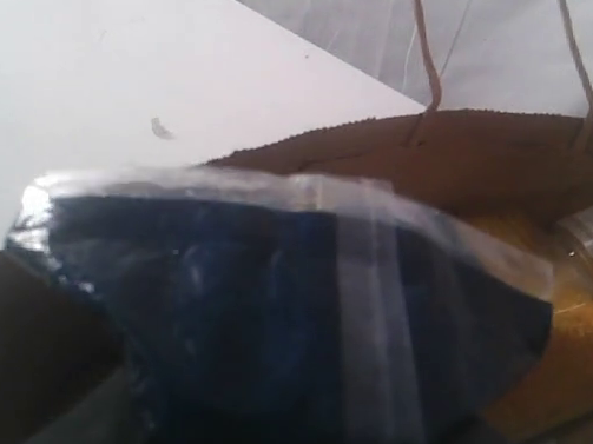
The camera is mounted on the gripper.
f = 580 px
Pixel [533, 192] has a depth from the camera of 0.242 m.
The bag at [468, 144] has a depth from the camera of 0.227 m.
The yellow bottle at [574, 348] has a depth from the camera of 0.191 m.
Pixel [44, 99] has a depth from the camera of 0.585 m.
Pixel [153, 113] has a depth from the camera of 0.581 m.
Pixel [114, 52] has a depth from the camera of 0.644 m.
